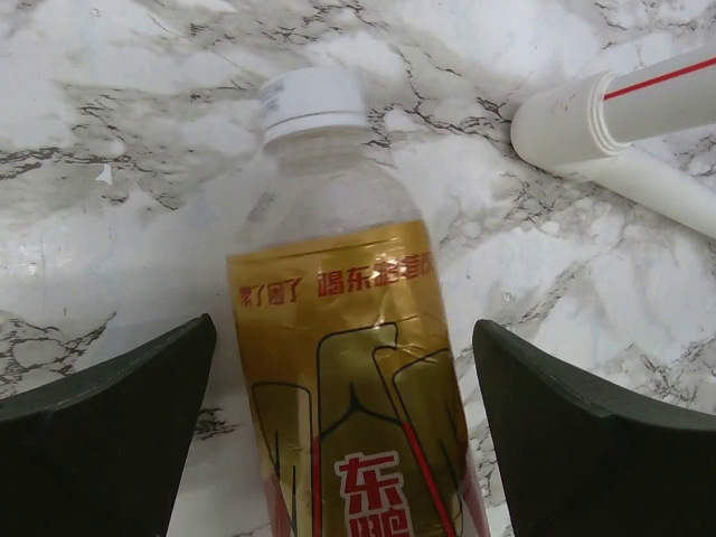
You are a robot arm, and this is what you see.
Measured from the camera, the spot at (412, 394) is 110 mm away.
From the viewpoint of this photo, the spot at (110, 52) is 136 mm away.
The front-to-back separation from the spot at (158, 516) back to the spot at (641, 374) is 172 mm.
